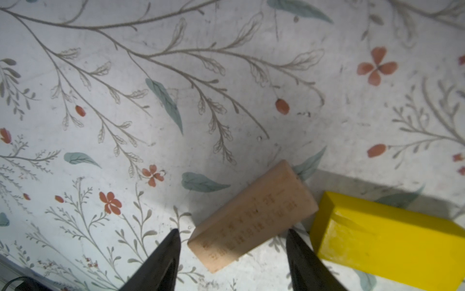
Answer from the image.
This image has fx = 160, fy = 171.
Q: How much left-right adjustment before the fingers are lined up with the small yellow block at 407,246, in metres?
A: That's 0.079 m to the right.
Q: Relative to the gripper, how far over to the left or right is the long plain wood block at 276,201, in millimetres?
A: 22 mm to the right, roughly.
